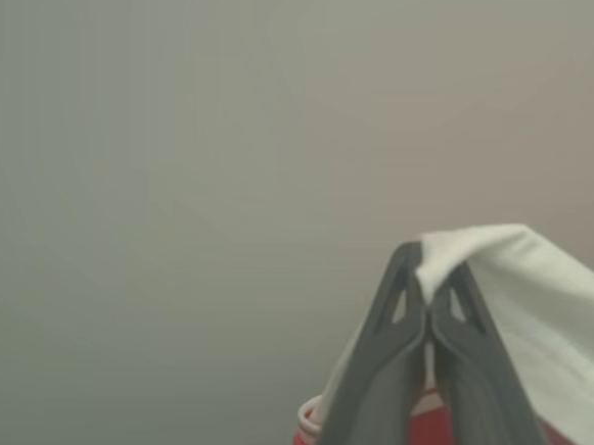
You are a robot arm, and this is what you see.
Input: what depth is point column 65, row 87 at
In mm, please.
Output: It's roughly 349 mm from the lens.
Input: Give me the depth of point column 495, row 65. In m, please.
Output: 0.330 m, roughly.
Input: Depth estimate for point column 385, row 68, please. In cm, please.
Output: Somewhere near 33.4 cm.
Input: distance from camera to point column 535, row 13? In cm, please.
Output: 31.3 cm, roughly.
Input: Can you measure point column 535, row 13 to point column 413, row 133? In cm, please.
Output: Just about 11.7 cm.
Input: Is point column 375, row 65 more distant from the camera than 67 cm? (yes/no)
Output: No.
